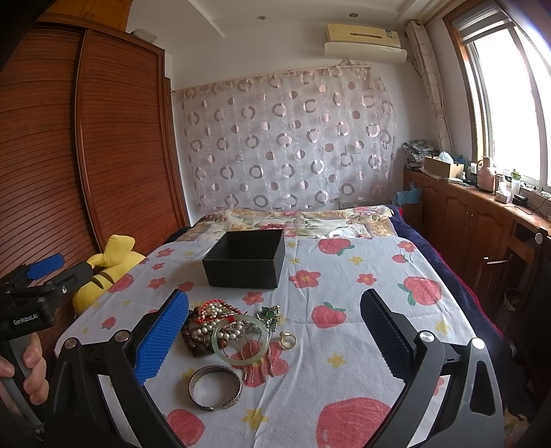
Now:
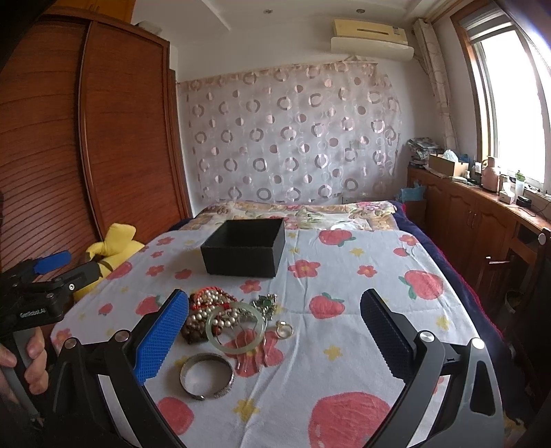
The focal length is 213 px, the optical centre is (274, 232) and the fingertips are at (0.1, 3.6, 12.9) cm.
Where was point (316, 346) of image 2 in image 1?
[320, 355]
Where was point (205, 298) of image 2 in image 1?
[209, 311]
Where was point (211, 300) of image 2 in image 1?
[215, 313]
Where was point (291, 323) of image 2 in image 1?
[295, 333]
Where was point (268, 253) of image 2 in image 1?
[269, 265]
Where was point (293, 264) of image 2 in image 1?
[294, 274]
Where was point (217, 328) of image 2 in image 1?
[222, 341]
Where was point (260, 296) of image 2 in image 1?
[263, 308]
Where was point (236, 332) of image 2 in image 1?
[241, 343]
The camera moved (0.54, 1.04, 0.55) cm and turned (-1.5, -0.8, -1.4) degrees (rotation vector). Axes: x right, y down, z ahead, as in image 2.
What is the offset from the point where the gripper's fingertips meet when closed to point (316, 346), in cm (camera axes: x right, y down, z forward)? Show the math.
In image 1: (320, 355)
Lens distortion: too large to triangulate
Depth by eye ≈ 21.7 cm
Right of the camera ≈ 4.9 cm
Down from the camera ≈ 13.2 cm
Offset = (right, down, depth) − fingertips = (4.9, 13.2, 21.7) − (0.1, 3.6, 12.9) = (4.8, 9.6, 8.8) cm
Between the fingers? no
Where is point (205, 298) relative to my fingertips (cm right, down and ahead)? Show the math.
In image 1: (209, 311)
Lens distortion: small
Without the rotation = (209, 311) rotated by (1.5, 0.8, 1.4) degrees = (211, 303)
Disparity in x = 211 − 205 = 6 px, too small to triangulate
Depth by eye ≈ 27.9 cm
Right of the camera ≈ -9.8 cm
Down from the camera ≈ 9.3 cm
Offset = (right, down, depth) − fingertips = (-9.8, 9.3, 27.9) − (0.1, 3.6, 12.9) = (-9.9, 5.7, 15.0) cm
Between the fingers? no
